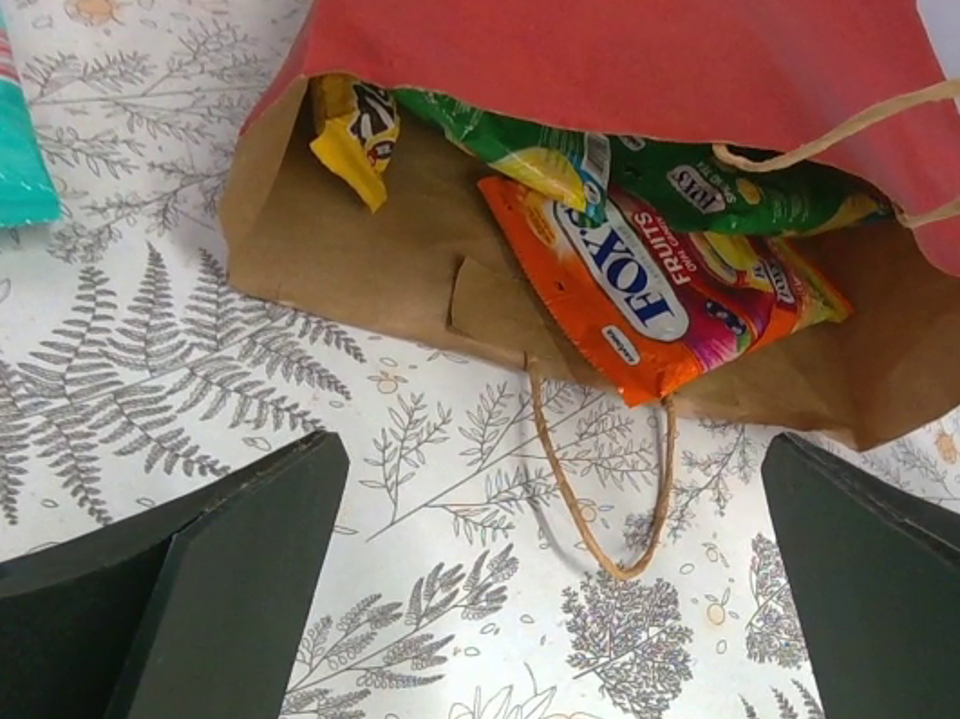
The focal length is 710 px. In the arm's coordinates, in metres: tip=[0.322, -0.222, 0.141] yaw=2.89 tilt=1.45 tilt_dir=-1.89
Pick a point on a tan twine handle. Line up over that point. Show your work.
Tan twine handle: at (953, 208)
Spot straight below the gripper: (386, 592)
Offset right in the image ≈ 0.117 m
Offset up in the image ≈ 0.090 m
Image right, in the arm's axes = (cos(yaw), sin(yaw)) = (cos(2.89), sin(2.89)) = (-0.969, 0.249)
Image up, in the arm's axes = (-sin(yaw), cos(yaw)) = (-0.249, -0.969)
Move = offset right * image right + offset up * image up = 0.117 * (-0.969, 0.249) + 0.090 * (-0.249, -0.969) = (-0.136, -0.058) m
Goal = tip + move = (0.322, -0.222) + (-0.136, -0.058) = (0.186, -0.280) m
Distance to move = sqrt((-0.136)^2 + (-0.058)^2) = 0.148 m
Lined up before moving (within 0.02 m)? 0.148 >= 0.02, so no
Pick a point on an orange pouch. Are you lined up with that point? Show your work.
Orange pouch: at (660, 306)
Spot straight below the gripper: (386, 592)
Offset right in the image ≈ 0.106 m
Offset up in the image ≈ 0.140 m
Image right, in the arm's axes = (cos(yaw), sin(yaw)) = (cos(2.89), sin(2.89)) = (-0.969, 0.249)
Image up, in the arm's axes = (-sin(yaw), cos(yaw)) = (-0.249, -0.969)
Move = offset right * image right + offset up * image up = 0.106 * (-0.969, 0.249) + 0.140 * (-0.249, -0.969) = (-0.138, -0.109) m
Goal = tip + move = (0.322, -0.222) + (-0.138, -0.109) = (0.184, -0.331) m
Distance to move = sqrt((-0.138)^2 + (-0.109)^2) = 0.176 m
Lined up (within 0.02 m)? 0.176 >= 0.02, so no
